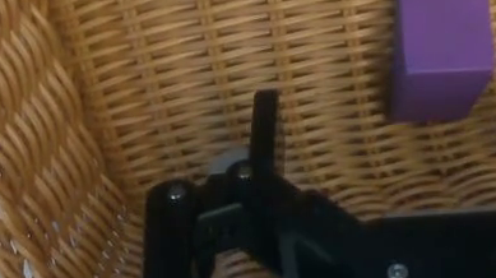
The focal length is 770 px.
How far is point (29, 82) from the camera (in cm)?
26.2
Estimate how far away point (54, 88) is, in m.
0.274
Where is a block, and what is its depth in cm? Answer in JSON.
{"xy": [445, 43], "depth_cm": 25.4}
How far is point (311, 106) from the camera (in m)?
0.292
